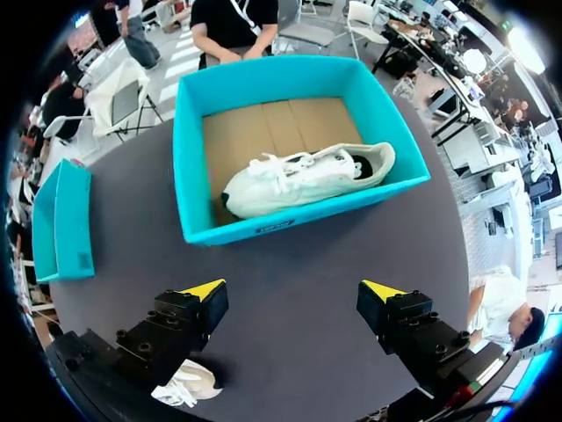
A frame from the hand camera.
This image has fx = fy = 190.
Which sits further from the lens, point <378, 271> or point <390, 327>? Tell me briefly.

Point <378, 271> lies farther out.

Of point <423, 244> and point <386, 114>, which lies nearer to the camera? Tell me briefly.

Should be point <386, 114>.

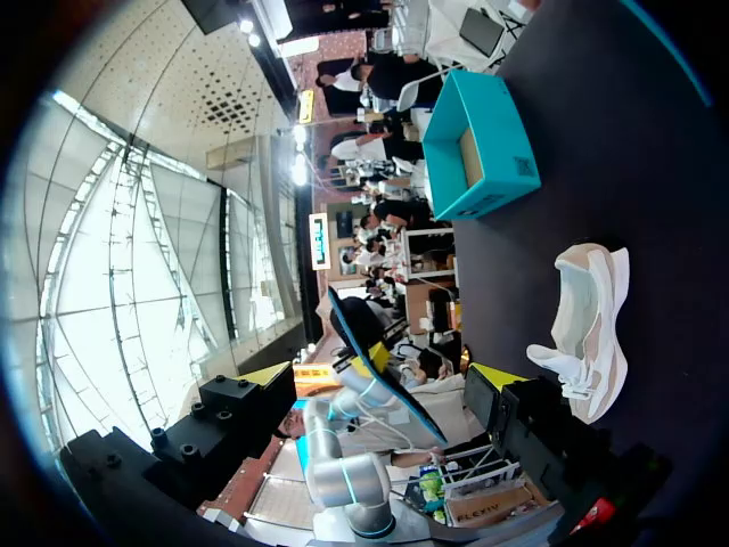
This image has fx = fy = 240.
Which sits further from the lens, point <281, 120> or point <252, 104>? Tell me briefly.

Point <281, 120> lies farther out.

Of point <235, 108> and point <432, 280>, which lies nearer to the camera? Tell me briefly.

Should be point <432, 280>.

